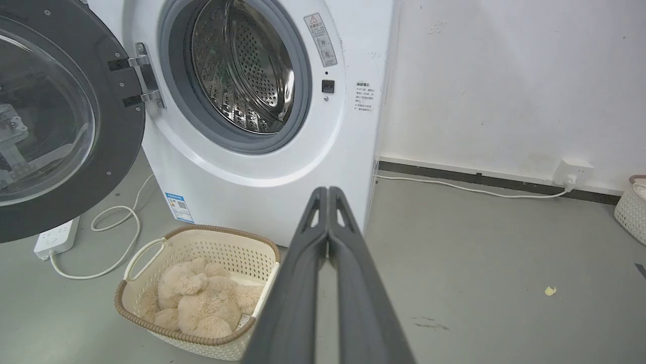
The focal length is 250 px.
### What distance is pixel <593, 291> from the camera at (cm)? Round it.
Estimated at 60 centimetres.

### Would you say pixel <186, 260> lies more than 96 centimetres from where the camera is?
no

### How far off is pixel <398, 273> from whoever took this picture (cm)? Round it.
Somewhere near 67 centimetres.

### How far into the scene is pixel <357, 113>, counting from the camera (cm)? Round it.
Looks like 42 centimetres.

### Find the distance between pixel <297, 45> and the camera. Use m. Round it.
0.41 metres, roughly.

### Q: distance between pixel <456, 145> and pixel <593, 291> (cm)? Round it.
approx 57 centimetres

